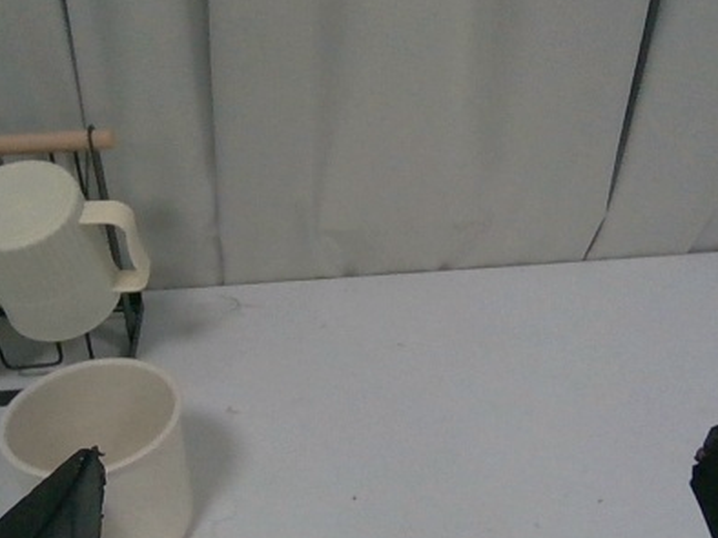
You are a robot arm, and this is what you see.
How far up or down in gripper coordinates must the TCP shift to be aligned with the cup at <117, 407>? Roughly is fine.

20 centimetres down.

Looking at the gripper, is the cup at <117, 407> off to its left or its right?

Left.

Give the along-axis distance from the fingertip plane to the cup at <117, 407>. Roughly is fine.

About 25 centimetres.

